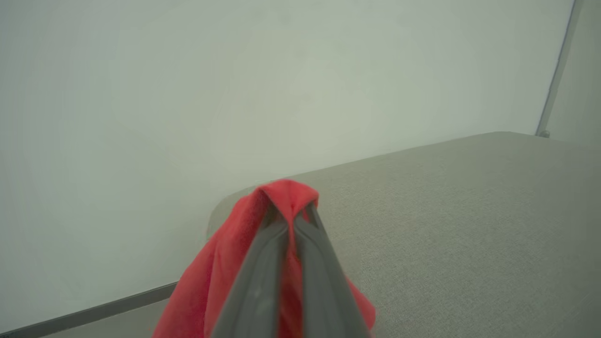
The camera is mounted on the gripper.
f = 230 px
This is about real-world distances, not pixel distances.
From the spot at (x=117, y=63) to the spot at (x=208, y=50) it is 17.6 centimeters.
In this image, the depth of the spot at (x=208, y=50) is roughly 47.3 centimeters.
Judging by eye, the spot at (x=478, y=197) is 43.2 centimeters from the camera.
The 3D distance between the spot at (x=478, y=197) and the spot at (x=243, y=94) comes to 54.0 centimeters.
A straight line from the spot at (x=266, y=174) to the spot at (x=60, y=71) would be 46.5 centimeters long.
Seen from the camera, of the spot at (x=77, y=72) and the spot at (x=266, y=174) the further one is the spot at (x=266, y=174).
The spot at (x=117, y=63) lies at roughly 43.0 centimeters from the camera.
